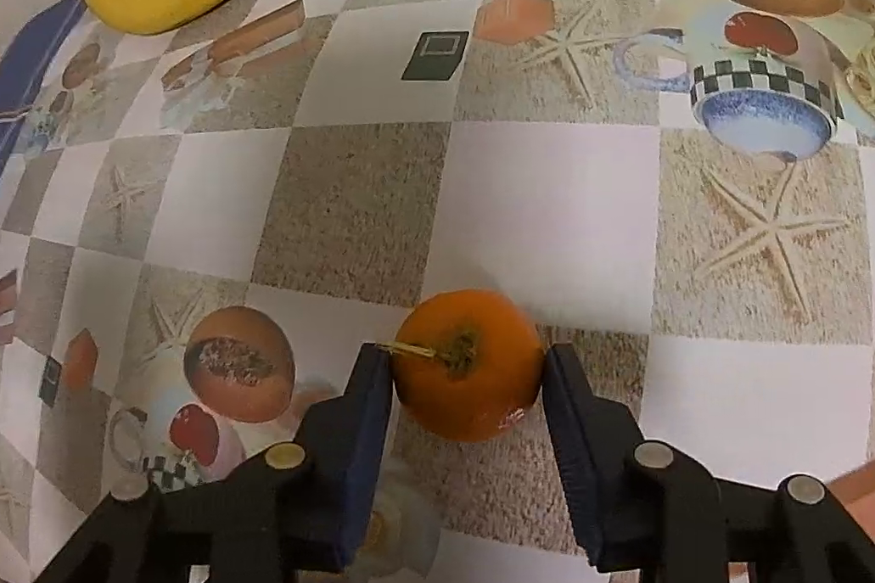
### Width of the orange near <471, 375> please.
35 mm

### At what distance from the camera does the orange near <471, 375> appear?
107 mm

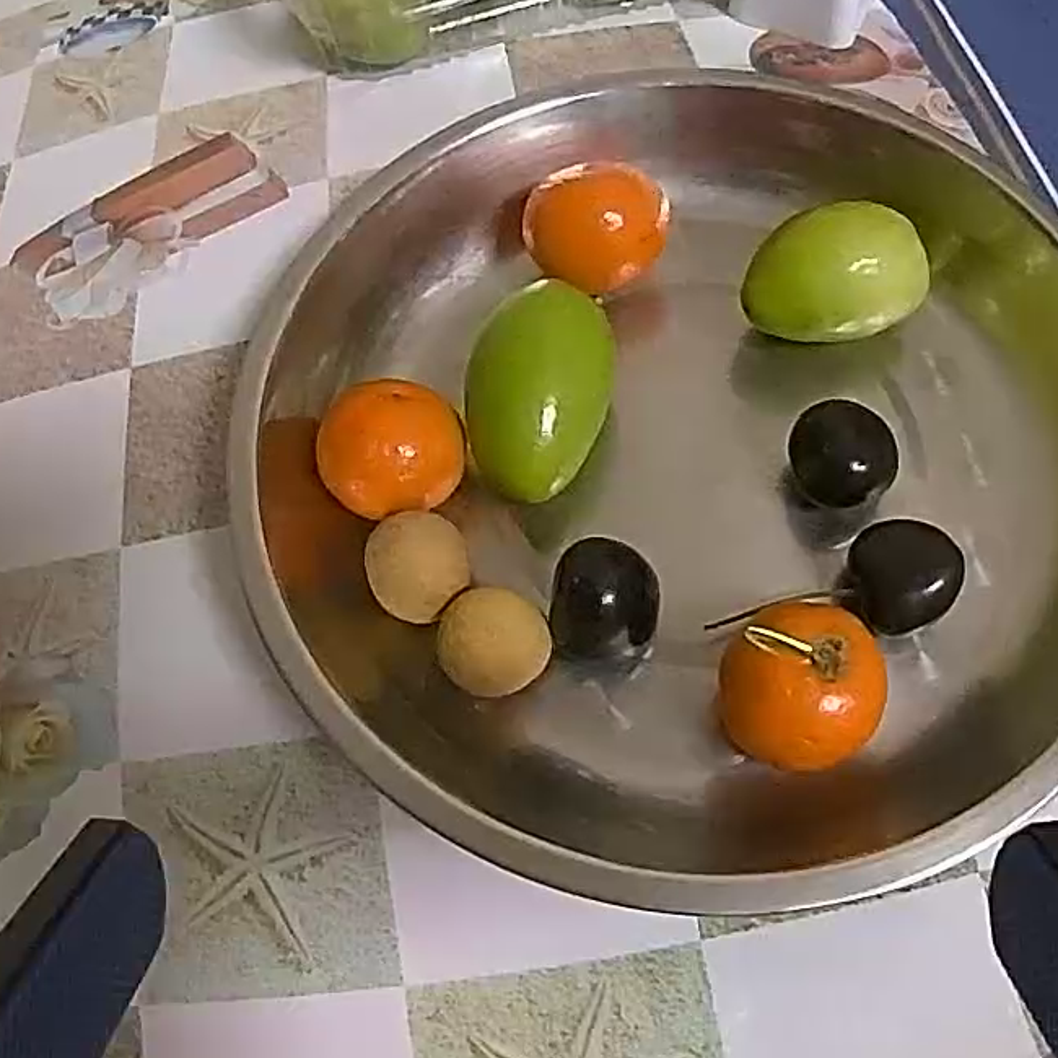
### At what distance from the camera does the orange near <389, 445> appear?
229 mm

